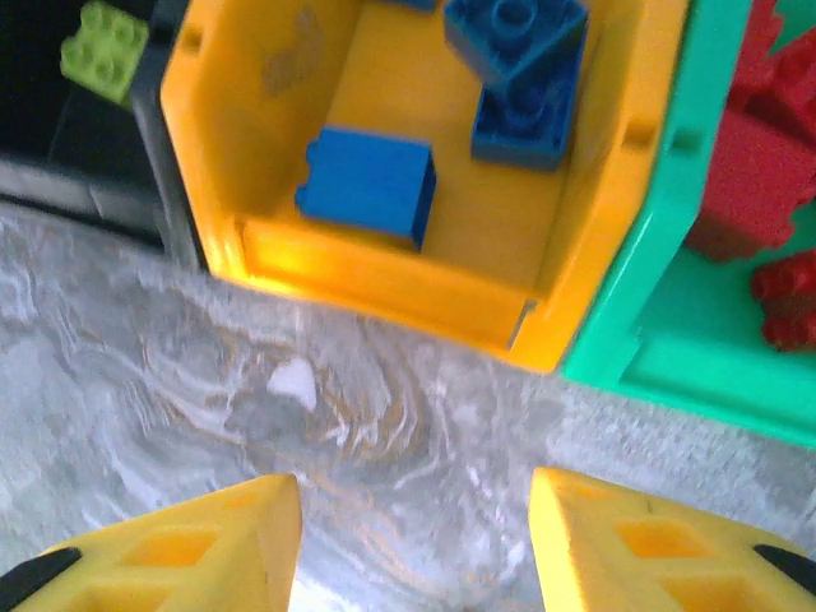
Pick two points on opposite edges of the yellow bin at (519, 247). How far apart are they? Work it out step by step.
Physical size ≈ 12.3 cm
Edges: (185, 185), (647, 185)
Apparent size = 647 - 185 = 462 px
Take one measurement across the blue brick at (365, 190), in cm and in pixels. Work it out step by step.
Physical size ≈ 3.1 cm
Edges: (357, 226), (379, 136)
Apparent size = √((379 - 357)² + (226 - 136)²) = 93 px
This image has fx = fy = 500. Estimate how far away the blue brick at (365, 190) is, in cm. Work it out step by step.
Depth = focal length × physical size / apparent size = 500 × 3.1 / 93 = 16.7 cm
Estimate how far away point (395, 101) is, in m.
0.199
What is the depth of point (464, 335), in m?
0.156
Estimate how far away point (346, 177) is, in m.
0.165
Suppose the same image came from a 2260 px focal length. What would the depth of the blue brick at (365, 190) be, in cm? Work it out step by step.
Depth = focal length × physical size / apparent size = 2260 × 3.1 / 93 = 75.3 cm
